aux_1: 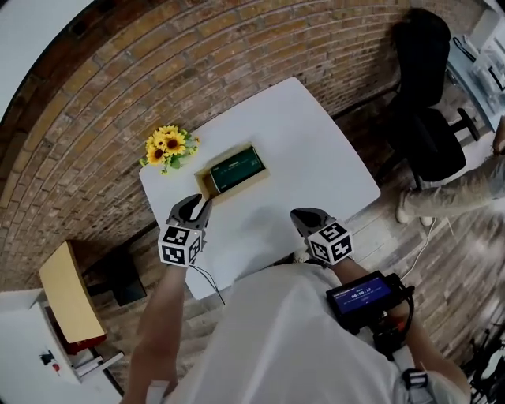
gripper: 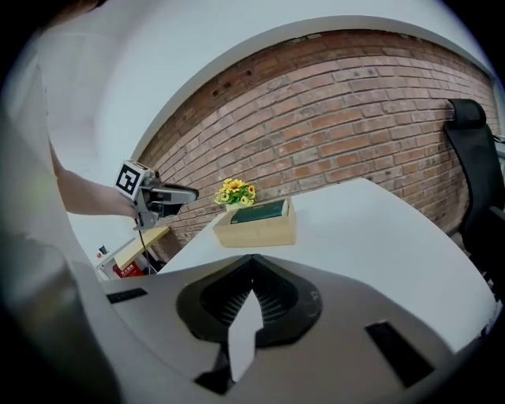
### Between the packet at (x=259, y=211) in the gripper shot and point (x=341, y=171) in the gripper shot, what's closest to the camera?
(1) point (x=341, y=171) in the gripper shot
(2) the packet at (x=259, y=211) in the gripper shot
(2) the packet at (x=259, y=211) in the gripper shot

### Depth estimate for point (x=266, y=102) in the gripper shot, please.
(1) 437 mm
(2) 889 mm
(1) 437 mm

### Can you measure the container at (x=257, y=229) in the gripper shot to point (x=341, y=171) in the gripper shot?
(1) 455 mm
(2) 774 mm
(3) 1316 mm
(1) 455 mm

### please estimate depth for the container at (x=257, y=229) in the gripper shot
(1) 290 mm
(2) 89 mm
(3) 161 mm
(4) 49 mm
(1) 290 mm

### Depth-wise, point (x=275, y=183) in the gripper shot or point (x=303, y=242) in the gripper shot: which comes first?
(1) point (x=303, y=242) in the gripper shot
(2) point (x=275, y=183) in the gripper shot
(1) point (x=303, y=242) in the gripper shot

